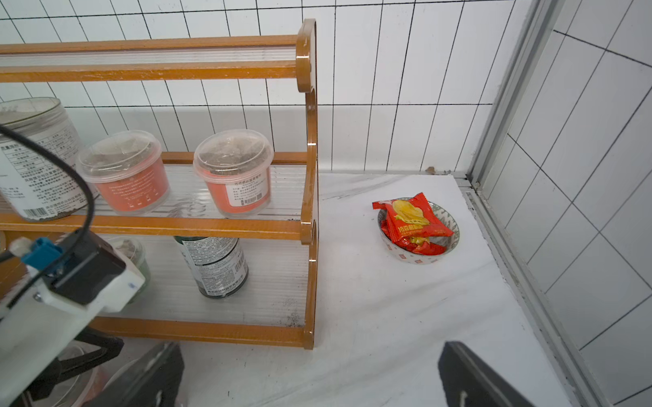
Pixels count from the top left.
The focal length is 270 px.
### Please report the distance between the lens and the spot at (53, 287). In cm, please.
Approximately 14.9 cm

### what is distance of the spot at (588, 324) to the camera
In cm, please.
Approximately 37.4 cm

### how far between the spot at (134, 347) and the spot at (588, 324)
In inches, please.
Approximately 23.2 in

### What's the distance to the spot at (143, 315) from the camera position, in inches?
Approximately 14.3 in

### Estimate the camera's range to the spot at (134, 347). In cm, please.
Approximately 33.4 cm

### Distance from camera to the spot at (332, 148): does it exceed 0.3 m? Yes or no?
Yes

